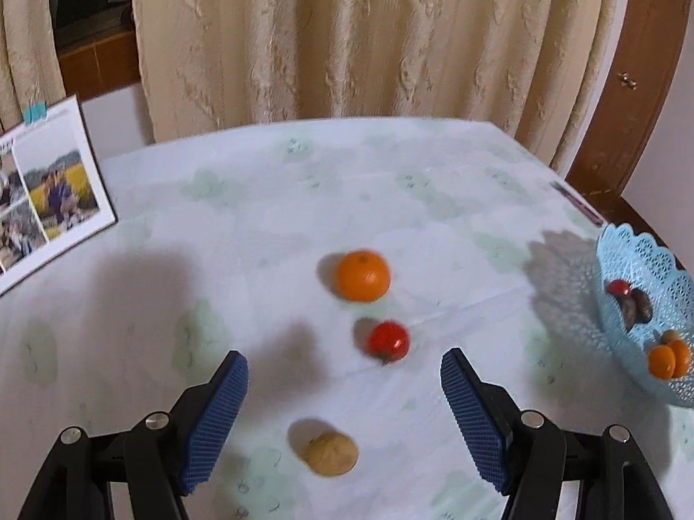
Q: I'd like the distance from the camera to the pale round fruit. I need it in cm.
A: About 14.4 centimetres
Q: Looking at the red tomato, how wide is it? I need it in cm.
A: About 2.8 centimetres
